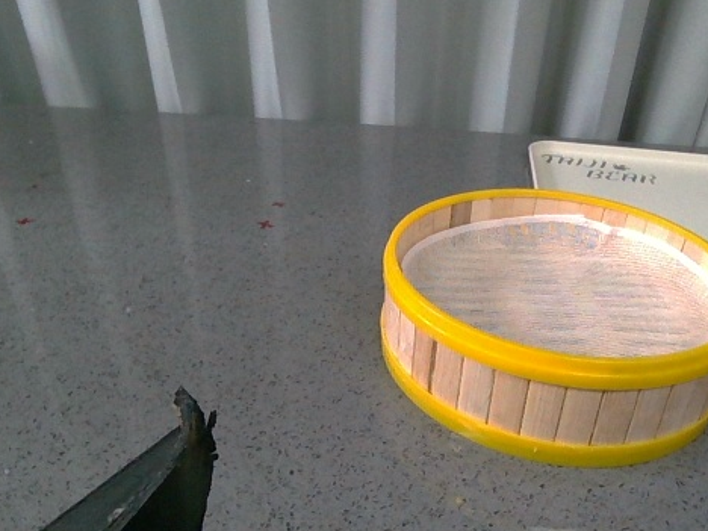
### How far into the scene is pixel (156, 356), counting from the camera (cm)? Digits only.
38.0

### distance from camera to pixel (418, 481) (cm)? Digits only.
28.8

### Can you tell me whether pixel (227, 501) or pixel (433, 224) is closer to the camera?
pixel (227, 501)

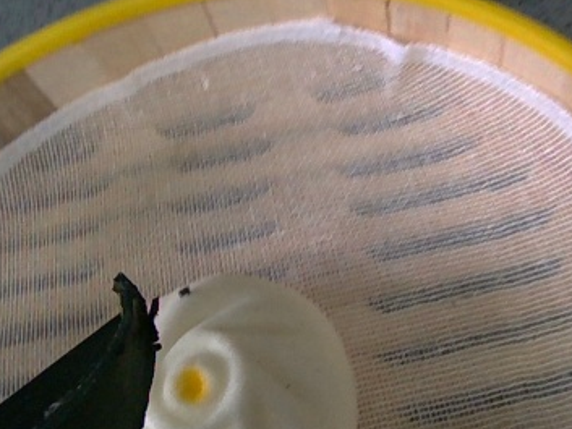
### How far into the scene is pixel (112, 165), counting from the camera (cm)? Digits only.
19.0

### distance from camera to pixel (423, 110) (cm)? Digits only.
17.5

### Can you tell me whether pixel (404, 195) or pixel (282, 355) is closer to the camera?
pixel (282, 355)

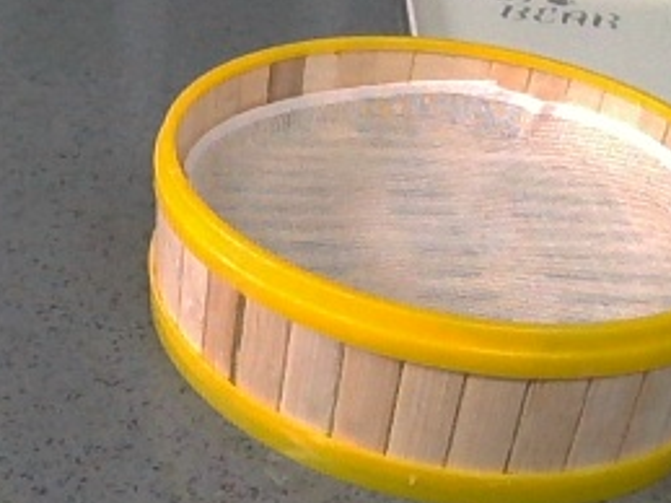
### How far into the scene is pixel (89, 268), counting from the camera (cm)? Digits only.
40.3

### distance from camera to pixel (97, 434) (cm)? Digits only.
32.5

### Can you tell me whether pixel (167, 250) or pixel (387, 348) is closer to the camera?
pixel (387, 348)

